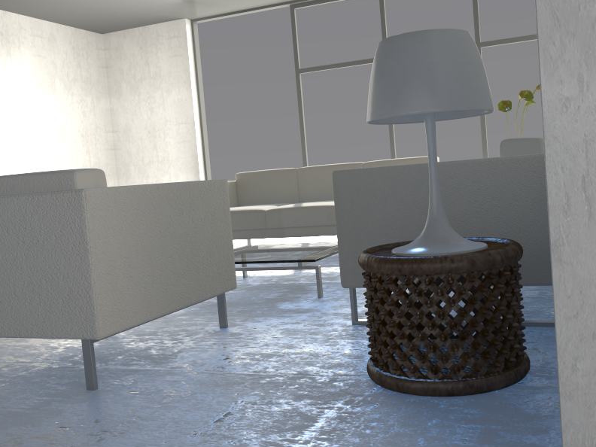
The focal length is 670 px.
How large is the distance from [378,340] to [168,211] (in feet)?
2.94

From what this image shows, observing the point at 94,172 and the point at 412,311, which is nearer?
the point at 412,311

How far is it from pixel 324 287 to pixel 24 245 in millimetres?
1730

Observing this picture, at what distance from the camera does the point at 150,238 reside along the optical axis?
219cm

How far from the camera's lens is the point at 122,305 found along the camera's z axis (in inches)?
80.7

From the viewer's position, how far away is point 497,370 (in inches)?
66.2

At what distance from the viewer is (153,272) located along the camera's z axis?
220 centimetres

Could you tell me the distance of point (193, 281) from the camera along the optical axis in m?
2.40

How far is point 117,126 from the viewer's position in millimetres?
8268

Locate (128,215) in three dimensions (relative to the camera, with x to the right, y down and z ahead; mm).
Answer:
(-524, -25, 2093)

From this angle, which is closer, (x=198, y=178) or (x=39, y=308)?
(x=39, y=308)

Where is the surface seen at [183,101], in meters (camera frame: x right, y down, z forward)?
(-1.33, -1.42, 7.84)

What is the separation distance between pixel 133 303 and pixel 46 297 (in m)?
0.25

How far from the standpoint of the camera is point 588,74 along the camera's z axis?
1074 mm

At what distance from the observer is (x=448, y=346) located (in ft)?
5.44

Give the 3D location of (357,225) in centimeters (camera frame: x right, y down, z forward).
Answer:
(22, 1, 244)

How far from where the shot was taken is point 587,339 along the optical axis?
112cm

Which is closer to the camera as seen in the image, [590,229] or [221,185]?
[590,229]

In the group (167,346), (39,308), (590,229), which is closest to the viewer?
(590,229)

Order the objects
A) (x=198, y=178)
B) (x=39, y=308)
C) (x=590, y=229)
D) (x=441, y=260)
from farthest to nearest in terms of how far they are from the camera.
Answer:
1. (x=198, y=178)
2. (x=39, y=308)
3. (x=441, y=260)
4. (x=590, y=229)

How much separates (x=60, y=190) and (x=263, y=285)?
178 cm

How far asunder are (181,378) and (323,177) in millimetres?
3387

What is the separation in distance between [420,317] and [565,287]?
581 mm
